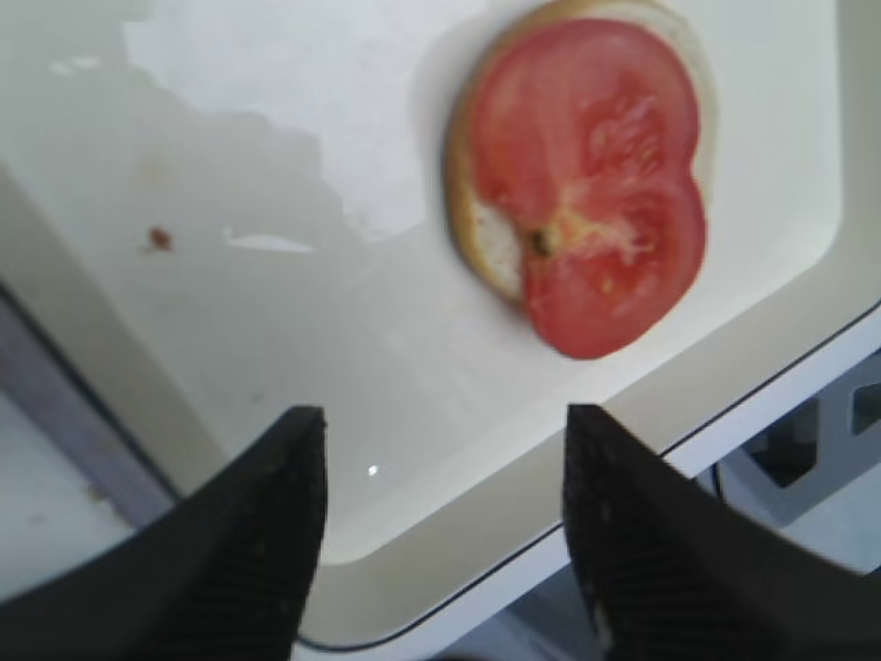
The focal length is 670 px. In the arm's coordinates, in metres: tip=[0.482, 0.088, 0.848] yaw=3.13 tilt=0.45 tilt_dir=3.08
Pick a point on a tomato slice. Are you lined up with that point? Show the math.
Tomato slice: pixel (585, 127)
Where the gripper would land: (331, 313)
Offset right in the picture ≈ 0.057 m
Offset up in the picture ≈ 0.048 m
Picture right, in the arm's axes = (cos(yaw), sin(yaw)) = (cos(3.13), sin(3.13)) = (-1.000, 0.012)
Picture up, in the arm's axes = (-sin(yaw), cos(yaw)) = (-0.012, -1.000)
Move = offset right * picture right + offset up * picture up = 0.057 * (-1.000, 0.012) + 0.048 * (-0.012, -1.000) = (-0.058, -0.047) m
Goal = tip + move = (0.482, 0.088) + (-0.058, -0.047) = (0.424, 0.041) m
Length of the move = sqrt((-0.058)^2 + (-0.047)^2) = 0.075 m
Lined up (within 0.02 m)? 0.075 >= 0.02, so no
